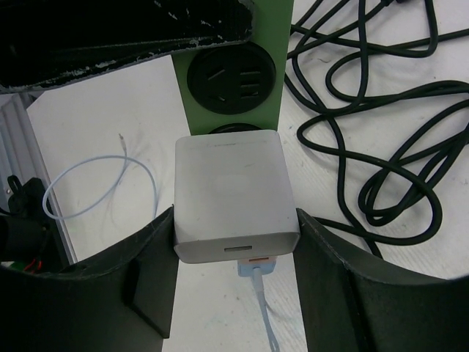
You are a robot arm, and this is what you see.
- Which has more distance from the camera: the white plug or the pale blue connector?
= pale blue connector
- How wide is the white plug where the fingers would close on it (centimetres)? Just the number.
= 5.1
